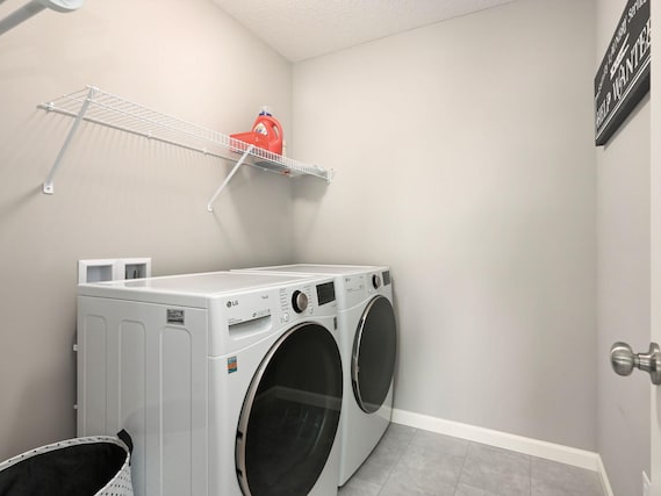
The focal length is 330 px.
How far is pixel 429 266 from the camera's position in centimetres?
205

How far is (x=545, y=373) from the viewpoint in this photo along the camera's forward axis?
1.74m

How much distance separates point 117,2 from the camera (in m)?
1.42

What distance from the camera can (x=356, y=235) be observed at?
7.51 ft

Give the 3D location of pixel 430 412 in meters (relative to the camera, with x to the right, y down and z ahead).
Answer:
(0.63, 1.03, 2.05)

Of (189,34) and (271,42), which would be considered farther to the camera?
(271,42)

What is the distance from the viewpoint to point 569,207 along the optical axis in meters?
1.68

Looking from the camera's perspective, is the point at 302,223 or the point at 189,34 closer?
the point at 189,34

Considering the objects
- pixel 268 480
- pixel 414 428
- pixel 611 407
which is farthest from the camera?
pixel 414 428

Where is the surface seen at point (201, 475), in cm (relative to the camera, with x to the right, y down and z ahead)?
(-35, 62, 92)

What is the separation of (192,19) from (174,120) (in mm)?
651

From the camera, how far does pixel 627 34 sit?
3.45ft

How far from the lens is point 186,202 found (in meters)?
1.72

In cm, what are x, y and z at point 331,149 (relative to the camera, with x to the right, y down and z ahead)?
(1, -71, 238)

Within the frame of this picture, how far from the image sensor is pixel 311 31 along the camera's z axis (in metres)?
2.14

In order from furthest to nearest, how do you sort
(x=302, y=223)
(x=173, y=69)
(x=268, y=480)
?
(x=302, y=223) > (x=173, y=69) > (x=268, y=480)

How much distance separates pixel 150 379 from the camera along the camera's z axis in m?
1.02

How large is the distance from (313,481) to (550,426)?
1.34 m

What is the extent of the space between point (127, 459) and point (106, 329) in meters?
0.41

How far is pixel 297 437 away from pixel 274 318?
1.57 ft

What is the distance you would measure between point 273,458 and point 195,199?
1278 millimetres

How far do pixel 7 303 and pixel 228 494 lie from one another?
95cm

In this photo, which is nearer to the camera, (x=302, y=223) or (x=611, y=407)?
(x=611, y=407)
